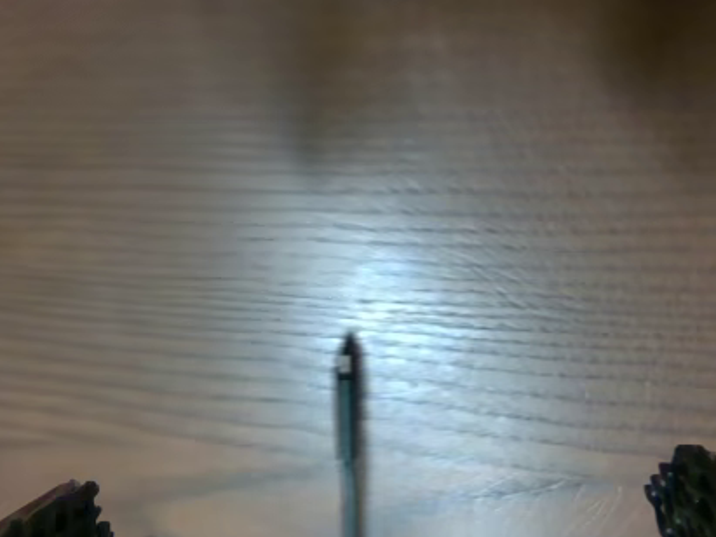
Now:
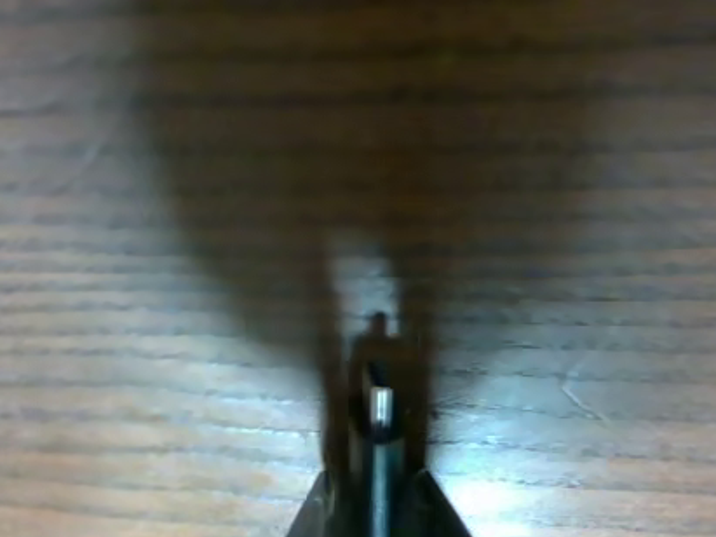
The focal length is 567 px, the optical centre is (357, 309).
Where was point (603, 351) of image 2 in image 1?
[489, 356]
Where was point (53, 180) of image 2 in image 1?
[265, 265]
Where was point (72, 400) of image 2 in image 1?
[240, 368]
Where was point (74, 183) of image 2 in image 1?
[273, 267]
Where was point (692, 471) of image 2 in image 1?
[543, 429]
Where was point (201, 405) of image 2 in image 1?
[302, 375]
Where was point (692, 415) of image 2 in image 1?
[535, 394]
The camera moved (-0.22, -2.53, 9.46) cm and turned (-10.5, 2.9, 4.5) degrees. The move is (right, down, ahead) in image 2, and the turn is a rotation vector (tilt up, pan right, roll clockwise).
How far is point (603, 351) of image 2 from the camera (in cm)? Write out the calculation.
Same point in image 1: (489, 356)
Lens distortion: small
Without the rotation = (489, 356) rotated by (10.5, -2.9, -4.5) degrees = (459, 243)
Disparity in x = 459 - 603 = -144 px
Pixels from centre = 459 - 357 = 102 px
Depth = (focal length · move right - pixels from centre · move ahead) / disparity = (567 · (-0.22) - 102 · 9.46) / (-144) = (-124.74 - 964.92) / (-144) = -1089.66 / (-144) = 7.6 cm
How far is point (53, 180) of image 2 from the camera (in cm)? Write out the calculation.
Same point in image 1: (265, 265)
Lens distortion: small
Without the rotation = (265, 265) rotated by (10.5, -2.9, -4.5) degrees = (224, 166)
Disparity in x = 224 - 53 = 171 px
Pixels from centre = 224 - 357 = -133 px
Depth = (focal length · move right - pixels from centre · move ahead) / disparity = (567 · (-0.22) - (-133) · 9.46) / 171 = (-124.74 - (-1258.18)) / 171 = 1133.44 / 171 = 6.6 cm
